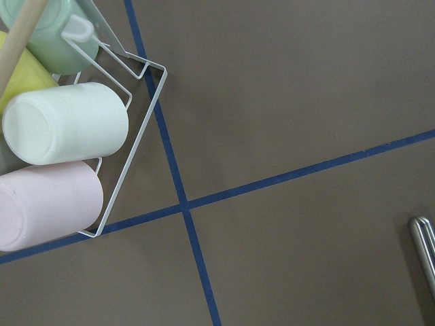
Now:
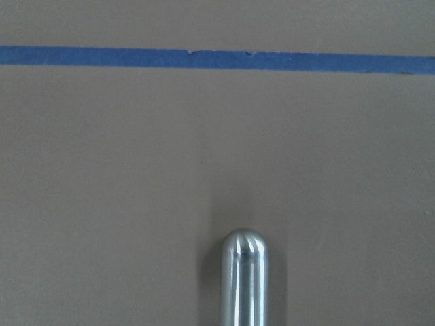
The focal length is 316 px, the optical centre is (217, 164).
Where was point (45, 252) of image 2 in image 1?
[331, 253]
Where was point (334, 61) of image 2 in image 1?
[422, 135]
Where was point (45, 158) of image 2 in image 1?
[319, 212]
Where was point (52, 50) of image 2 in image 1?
[308, 167]
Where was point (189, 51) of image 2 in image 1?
[362, 150]
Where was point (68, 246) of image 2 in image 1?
[340, 247]
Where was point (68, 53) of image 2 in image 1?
[315, 167]
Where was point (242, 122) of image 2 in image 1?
[394, 172]
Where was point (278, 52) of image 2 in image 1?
[398, 139]
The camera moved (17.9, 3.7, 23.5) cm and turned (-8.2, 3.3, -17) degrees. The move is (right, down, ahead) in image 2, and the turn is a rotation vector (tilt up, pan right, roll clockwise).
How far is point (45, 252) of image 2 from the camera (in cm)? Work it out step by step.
Same point in image 1: (331, 253)
Lens distortion: small
Corrected for the turn = (331, 253) rotated by (8.2, -3.3, 17) degrees = (285, 230)
Parallax in x = 285 - 45 = 240 px
Pixels from centre = 285 - 217 = 68 px
Depth = (focal length * move right - pixels from centre * move ahead) / parallax = (316 * 17.9 - 68 * 23.5) / 240 = (5656.4 - 1598) / 240 = 4058.4 / 240 = 16.9 cm
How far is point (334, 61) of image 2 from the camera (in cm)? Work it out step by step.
Same point in image 1: (422, 135)
Lens distortion: small
Corrected for the turn = (422, 135) rotated by (8.2, -3.3, 17) degrees = (405, 149)
Parallax in y = 149 - 61 = 88 px
Pixels from centre = 149 - 164 = -15 px
Depth = (focal length * move down - pixels from centre * move ahead) / parallax = (316 * 3.7 - (-15) * 23.5) / 88 = (1169.2 - (-352.5)) / 88 = 1521.7 / 88 = 17.3 cm
